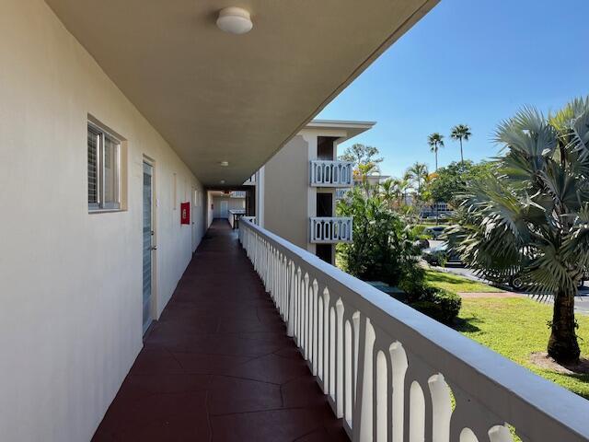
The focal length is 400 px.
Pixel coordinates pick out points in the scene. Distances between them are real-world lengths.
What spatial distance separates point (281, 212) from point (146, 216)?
11848mm

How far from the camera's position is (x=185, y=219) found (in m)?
8.20

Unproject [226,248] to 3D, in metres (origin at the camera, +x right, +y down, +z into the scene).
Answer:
(-2.24, 0.90, 13.20)

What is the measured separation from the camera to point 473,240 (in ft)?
24.3

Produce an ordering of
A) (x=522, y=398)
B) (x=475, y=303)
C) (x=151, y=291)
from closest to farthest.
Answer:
(x=522, y=398), (x=151, y=291), (x=475, y=303)

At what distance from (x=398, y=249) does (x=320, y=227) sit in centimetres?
358

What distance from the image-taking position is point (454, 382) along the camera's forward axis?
1.24m

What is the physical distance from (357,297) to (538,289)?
628cm

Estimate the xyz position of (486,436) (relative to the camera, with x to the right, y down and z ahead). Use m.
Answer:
(0.53, 0.59, 1.09)

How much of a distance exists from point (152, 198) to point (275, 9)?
364 cm

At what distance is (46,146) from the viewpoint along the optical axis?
1.88 meters

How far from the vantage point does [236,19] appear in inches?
78.4

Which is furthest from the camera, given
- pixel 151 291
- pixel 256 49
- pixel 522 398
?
pixel 151 291

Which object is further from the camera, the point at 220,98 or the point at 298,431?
the point at 220,98

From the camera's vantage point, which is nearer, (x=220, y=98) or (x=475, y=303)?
(x=220, y=98)

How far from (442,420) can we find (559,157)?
7024 mm

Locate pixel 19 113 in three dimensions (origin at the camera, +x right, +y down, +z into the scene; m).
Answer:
(-1.11, -0.43, 1.62)

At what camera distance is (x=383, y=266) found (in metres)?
17.4

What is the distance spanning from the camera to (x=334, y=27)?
2.16 meters

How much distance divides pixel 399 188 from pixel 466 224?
43.5ft

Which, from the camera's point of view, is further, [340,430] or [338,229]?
[338,229]

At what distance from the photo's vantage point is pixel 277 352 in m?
3.89

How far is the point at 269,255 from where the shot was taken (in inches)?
246
